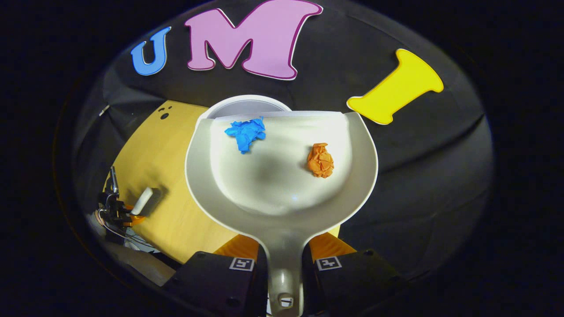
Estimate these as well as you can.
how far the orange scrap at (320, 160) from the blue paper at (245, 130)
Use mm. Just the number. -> 98
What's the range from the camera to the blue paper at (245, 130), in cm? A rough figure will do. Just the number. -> 17
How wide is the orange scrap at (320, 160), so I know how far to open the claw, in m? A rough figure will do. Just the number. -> 0.03
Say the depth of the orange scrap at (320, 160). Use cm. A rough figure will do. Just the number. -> 16
